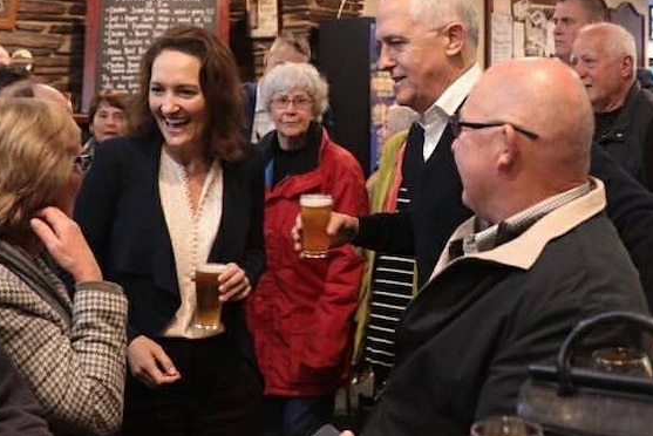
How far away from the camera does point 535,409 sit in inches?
43.9

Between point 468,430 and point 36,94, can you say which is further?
point 36,94

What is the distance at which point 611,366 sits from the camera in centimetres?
127

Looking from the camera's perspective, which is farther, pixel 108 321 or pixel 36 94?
pixel 36 94

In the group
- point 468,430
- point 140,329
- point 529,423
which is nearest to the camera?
point 529,423

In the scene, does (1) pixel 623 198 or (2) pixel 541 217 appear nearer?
(2) pixel 541 217

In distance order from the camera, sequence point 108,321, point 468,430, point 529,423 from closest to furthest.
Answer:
point 529,423, point 468,430, point 108,321

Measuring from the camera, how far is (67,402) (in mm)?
1757

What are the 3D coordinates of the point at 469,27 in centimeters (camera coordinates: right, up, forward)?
(34, 45, 232)

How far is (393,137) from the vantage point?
139 inches

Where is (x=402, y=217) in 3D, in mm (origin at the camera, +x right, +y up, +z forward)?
(213, 2, 2749)

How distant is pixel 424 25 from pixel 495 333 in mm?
1007

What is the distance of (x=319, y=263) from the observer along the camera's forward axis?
343 centimetres

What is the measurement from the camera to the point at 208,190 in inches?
99.2

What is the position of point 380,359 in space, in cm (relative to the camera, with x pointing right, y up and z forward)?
(18, -46, 321)

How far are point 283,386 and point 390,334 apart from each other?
17.5 inches

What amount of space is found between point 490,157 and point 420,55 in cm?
73

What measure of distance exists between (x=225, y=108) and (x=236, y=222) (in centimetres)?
29

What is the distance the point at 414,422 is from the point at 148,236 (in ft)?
3.33

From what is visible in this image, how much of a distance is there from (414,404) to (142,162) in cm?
114

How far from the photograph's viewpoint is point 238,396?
2.45m

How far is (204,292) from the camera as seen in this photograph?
7.60 ft

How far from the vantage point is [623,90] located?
321 cm
